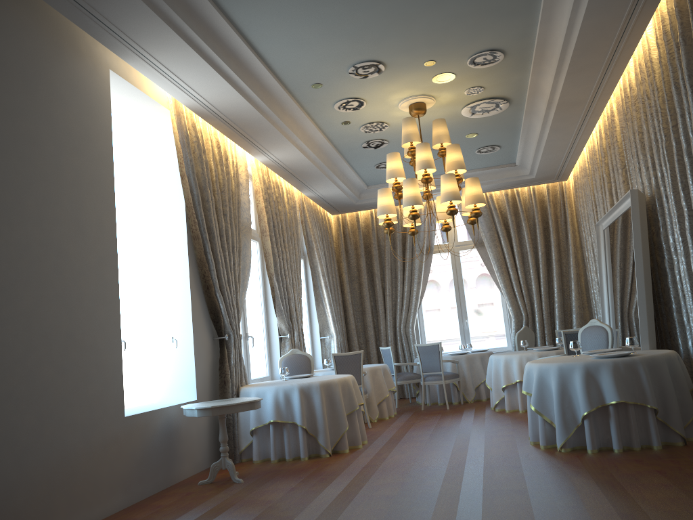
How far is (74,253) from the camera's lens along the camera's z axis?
4.95 metres

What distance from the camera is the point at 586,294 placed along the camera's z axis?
1205 centimetres

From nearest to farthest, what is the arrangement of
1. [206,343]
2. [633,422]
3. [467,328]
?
[633,422], [206,343], [467,328]

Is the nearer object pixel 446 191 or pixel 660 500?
pixel 660 500

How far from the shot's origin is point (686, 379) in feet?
19.4

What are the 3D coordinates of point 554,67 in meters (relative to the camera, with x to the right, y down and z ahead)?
(2.44, -2.26, 7.03)

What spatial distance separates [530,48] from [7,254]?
5.69m

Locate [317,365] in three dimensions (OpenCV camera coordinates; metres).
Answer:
(-0.56, 2.08, 11.77)

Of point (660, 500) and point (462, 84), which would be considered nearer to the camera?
point (660, 500)

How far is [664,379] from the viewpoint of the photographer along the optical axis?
560cm

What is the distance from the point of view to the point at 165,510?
4.96 meters

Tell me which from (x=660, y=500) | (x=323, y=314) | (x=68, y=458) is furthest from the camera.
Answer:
(x=323, y=314)

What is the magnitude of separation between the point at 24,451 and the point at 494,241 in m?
9.84

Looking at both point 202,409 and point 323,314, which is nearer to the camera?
point 202,409

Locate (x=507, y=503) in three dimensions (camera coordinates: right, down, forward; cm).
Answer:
(113, 171, 421)

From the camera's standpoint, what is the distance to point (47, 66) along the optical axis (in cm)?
493

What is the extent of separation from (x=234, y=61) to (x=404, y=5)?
1.84 m

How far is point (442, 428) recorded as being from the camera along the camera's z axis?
7.87 metres

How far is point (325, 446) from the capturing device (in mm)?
6659

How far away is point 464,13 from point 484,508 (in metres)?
4.53

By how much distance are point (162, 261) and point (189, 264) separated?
342 mm

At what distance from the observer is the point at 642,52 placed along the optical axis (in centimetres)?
678

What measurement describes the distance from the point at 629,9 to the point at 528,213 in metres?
7.09
